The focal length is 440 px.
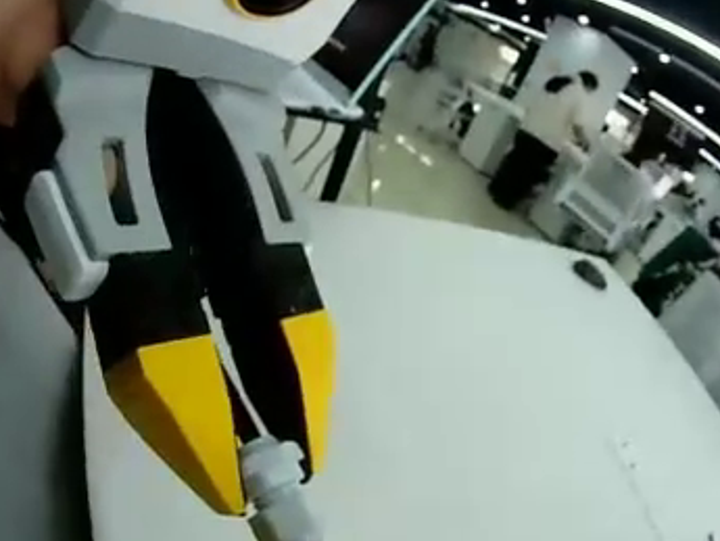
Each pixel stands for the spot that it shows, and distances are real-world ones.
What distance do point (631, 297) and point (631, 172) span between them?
6.362 ft

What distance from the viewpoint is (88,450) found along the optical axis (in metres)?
0.247

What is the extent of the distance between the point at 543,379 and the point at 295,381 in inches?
19.70

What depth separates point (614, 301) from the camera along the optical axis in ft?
2.991

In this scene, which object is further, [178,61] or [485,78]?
[485,78]

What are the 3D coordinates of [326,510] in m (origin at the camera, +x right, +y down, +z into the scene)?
(-0.020, 0.173, 0.286)

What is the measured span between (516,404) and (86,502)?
44.4cm

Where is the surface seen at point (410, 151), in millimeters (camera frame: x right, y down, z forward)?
(466, -1075, 3877)

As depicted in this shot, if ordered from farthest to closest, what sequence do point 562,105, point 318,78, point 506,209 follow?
point 506,209 > point 562,105 > point 318,78

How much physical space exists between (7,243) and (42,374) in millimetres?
104

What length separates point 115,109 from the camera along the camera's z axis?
10.3cm

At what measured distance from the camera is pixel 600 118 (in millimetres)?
4815

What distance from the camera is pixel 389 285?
559 millimetres

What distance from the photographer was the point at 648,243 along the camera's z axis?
172.30 inches

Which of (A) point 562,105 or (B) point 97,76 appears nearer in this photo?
(B) point 97,76

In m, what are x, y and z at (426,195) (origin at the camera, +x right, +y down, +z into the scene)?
(0.487, -0.548, 3.154)

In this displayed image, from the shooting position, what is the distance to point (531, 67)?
5068 millimetres

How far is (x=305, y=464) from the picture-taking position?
0.383 ft

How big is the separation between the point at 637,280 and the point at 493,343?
235.7cm

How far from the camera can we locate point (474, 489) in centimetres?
35.2

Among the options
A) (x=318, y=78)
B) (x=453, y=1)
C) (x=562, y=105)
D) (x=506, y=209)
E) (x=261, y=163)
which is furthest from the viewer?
(x=453, y=1)

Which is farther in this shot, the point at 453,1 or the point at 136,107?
the point at 453,1

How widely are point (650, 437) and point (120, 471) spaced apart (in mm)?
700
